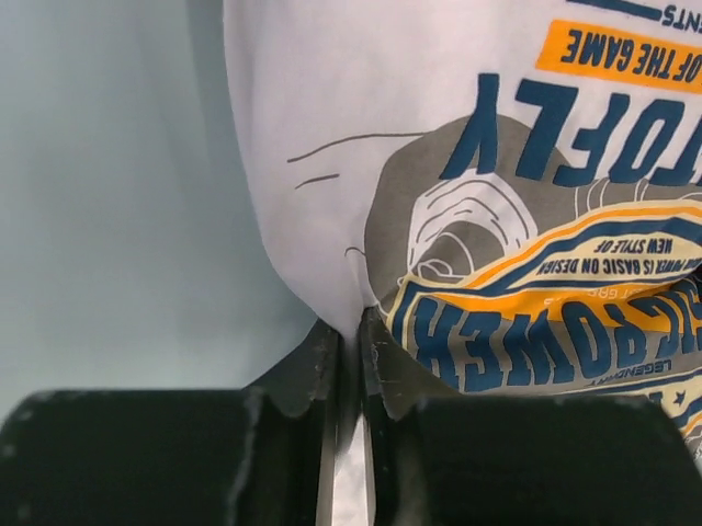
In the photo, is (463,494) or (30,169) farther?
(30,169)

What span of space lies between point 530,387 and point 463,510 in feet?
0.464

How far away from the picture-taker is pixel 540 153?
0.136 m

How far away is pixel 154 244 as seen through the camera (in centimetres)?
12.6

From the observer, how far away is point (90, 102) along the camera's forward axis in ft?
0.355

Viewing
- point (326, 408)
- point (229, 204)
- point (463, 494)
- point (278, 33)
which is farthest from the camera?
point (229, 204)

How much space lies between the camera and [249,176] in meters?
0.118

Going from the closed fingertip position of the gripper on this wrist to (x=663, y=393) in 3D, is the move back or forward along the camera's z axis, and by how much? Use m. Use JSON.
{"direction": "forward", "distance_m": 0.028}

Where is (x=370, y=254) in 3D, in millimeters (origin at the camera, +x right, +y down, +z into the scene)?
(5, -4, 134)

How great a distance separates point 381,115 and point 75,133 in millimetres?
81

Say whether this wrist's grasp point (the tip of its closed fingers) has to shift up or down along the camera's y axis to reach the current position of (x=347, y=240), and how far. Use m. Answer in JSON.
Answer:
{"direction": "up", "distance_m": 0.026}

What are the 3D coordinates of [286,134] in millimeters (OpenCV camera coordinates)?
(-18, -36, 115)

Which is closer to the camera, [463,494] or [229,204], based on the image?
[463,494]

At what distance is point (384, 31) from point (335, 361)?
0.085 metres

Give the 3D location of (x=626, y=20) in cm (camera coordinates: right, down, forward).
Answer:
(7.9, -7.1, 12.3)

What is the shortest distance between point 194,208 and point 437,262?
7.8 centimetres

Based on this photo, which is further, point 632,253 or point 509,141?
point 632,253

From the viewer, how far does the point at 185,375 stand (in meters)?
0.144

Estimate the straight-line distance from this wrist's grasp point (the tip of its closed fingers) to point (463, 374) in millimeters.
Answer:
45

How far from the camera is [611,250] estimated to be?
15.9 cm

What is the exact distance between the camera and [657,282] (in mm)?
174

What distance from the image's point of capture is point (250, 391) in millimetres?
35

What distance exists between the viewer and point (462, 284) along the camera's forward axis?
0.482 ft

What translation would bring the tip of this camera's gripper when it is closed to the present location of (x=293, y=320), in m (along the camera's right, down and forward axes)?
(-0.020, 0.001, 0.001)

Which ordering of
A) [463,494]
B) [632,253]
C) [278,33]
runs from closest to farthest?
[463,494] → [278,33] → [632,253]

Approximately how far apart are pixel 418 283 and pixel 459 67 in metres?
0.066
